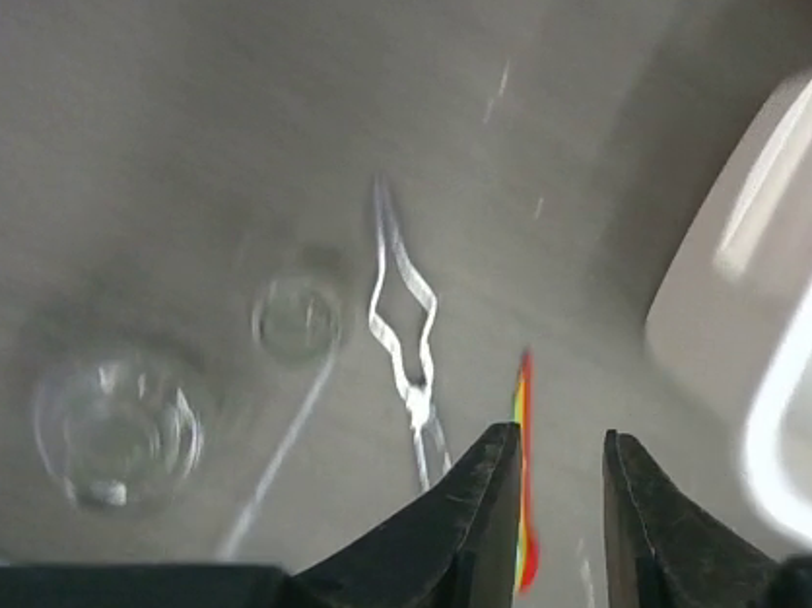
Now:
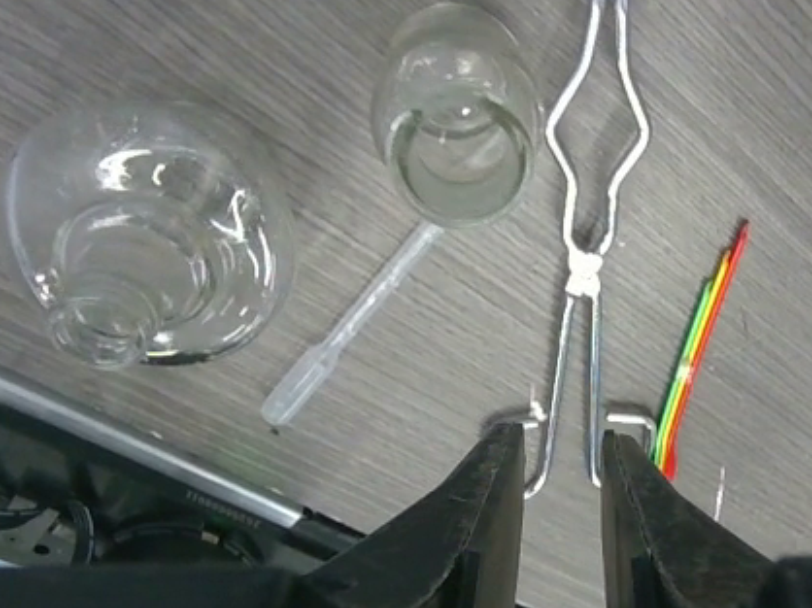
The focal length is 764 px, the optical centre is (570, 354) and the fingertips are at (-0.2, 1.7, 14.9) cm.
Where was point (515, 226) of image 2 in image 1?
[366, 387]
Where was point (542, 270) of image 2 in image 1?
[393, 416]
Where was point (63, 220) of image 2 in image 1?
[67, 414]
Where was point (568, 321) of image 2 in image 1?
[419, 445]
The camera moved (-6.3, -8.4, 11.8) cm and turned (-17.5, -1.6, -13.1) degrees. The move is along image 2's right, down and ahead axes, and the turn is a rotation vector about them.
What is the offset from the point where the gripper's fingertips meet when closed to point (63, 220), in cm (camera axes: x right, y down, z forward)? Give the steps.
Same point in image 1: (67, 414)
Lens distortion: small
With the camera's turn undone = (67, 414) rotated by (17.5, 1.6, 13.1) degrees = (101, 62)
Disparity in y = 62 − 220 = -158 px
Pixels from centre = 62 − 354 = -292 px
Depth = (focal length × move down − pixels from centre × move ahead) ÷ disparity = (764 × (-8.4) − (-292) × 11.8) ÷ (-158) = (-6417.6 − (-3445.6)) ÷ (-158) = -2972 ÷ (-158) = 18.8 cm
Right of the camera ≈ -12.7 cm
Down from the camera ≈ -3.4 cm
From the fingertips = (right, down, depth) − fingertips = (-12.7, -3.4, 18.8) − (-0.2, 1.7, 14.9) = (-12.5, -5.1, 3.9) cm
Would closing now pinch that exact spot? no
